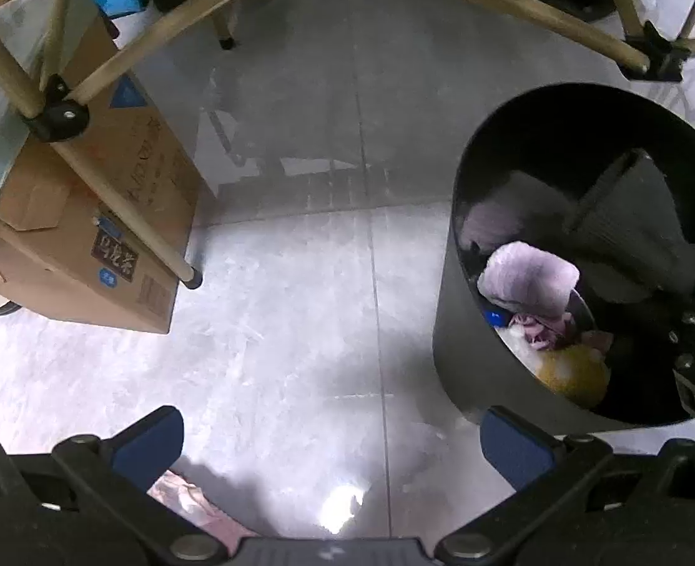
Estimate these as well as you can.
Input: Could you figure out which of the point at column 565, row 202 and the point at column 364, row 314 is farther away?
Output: The point at column 364, row 314
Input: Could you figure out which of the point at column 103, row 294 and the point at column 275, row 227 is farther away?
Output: The point at column 275, row 227
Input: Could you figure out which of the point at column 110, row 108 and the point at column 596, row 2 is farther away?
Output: The point at column 596, row 2
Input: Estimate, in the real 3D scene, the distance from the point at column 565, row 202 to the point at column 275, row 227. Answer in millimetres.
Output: 336 millimetres
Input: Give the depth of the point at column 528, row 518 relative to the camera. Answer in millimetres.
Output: 64 millimetres
